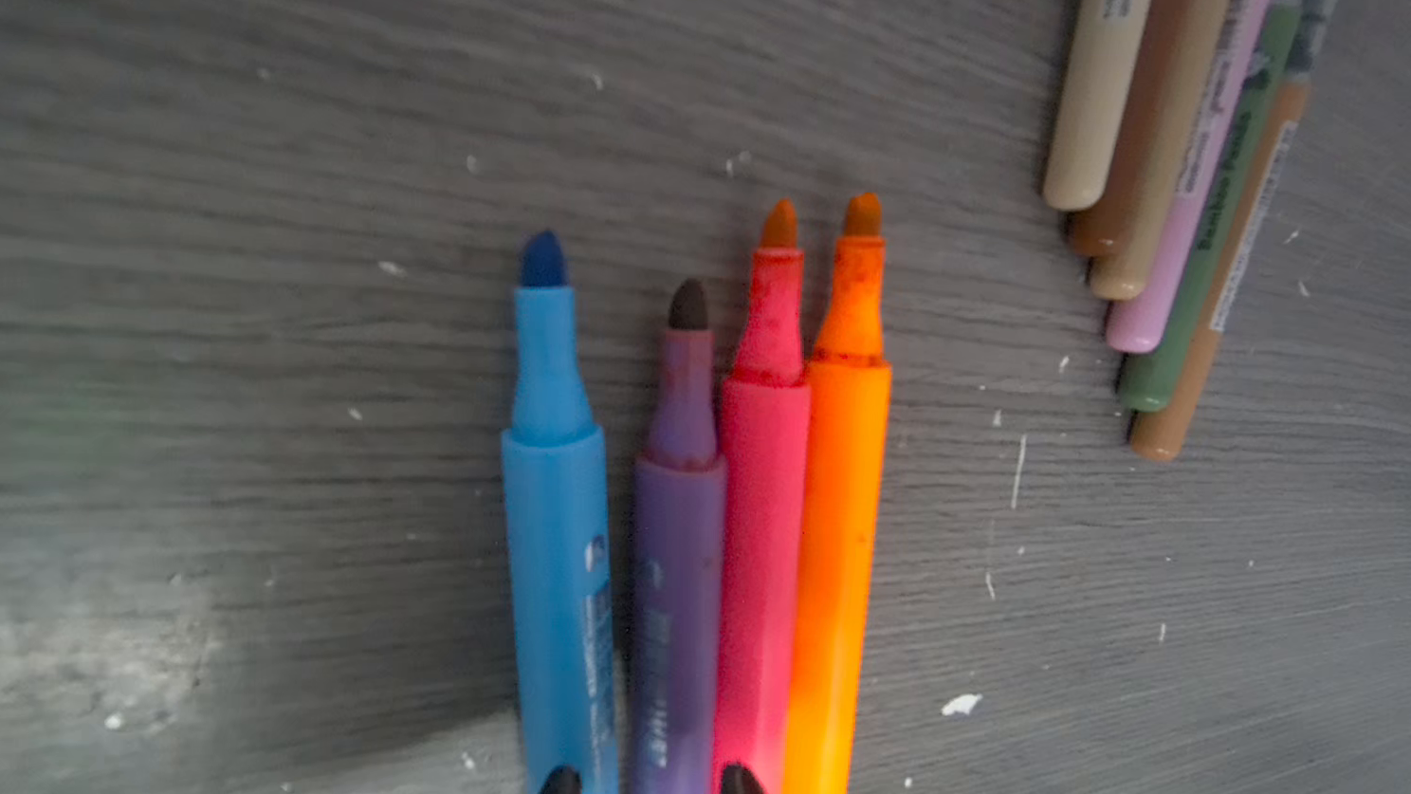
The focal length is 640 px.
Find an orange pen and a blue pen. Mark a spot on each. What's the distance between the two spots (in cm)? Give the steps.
Orange pen: pixel (851, 374), depth: about 10.0 cm
Blue pen: pixel (554, 449), depth: about 8.3 cm
Gap across the image: about 4.5 cm
Depth gap = 10.0 - 8.3 = 1.7 cm
Straight-line distance = sqrt(gap across the image^2 + depth gap^2) = sqrt(4.5^2 + 1.7^2) = 4.8 cm
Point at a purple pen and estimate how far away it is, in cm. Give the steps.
Pixel: (680, 465)
Opposite edges: (635, 631), (717, 633)
Span in pixels = sqrt((717 - 635)^2 + (633 - 631)^2) = 82 px
Physical span: about 1.3 cm
Depth = focal length * physical span / span in pixels = 640 * 1.3 / 82 = 10.1 cm
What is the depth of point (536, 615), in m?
0.09
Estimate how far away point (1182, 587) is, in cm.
17.9
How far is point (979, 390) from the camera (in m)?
0.13
